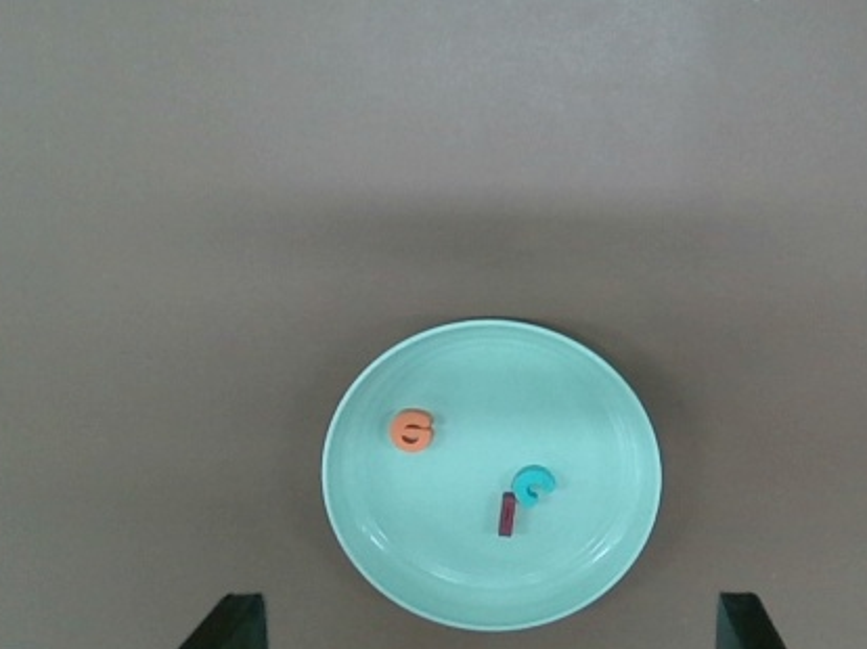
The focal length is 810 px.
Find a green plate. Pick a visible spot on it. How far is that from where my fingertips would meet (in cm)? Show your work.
Where the fingertips would meet: at (493, 615), depth ≈ 16.4 cm
Green plate: at (518, 394), depth ≈ 48.2 cm
Forward = object depth − fingertip depth = 48.2 − 16.4 = 31.8 cm
Right of the fingertips ≈ -0.5 cm
Down from the fingertips ≈ -1.1 cm
Distance = √(forward² + right² + down²) = √(31.8² + (-0.5)² + (-1.1)²) = 31.8 cm
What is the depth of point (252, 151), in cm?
45.2
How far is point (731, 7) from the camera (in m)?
0.436
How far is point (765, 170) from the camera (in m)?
0.457
